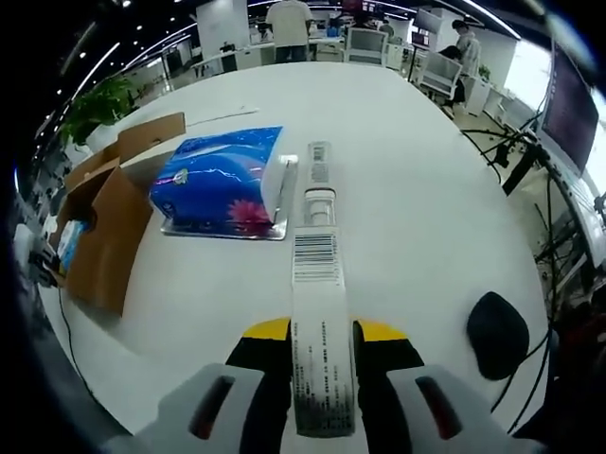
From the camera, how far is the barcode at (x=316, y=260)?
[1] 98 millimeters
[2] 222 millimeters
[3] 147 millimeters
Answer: [1]
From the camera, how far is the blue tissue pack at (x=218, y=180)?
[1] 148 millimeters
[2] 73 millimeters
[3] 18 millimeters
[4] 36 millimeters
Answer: [1]
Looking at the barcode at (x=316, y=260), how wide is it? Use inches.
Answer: 0.9 inches
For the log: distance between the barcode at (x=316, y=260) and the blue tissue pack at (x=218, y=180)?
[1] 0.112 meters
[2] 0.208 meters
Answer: [1]
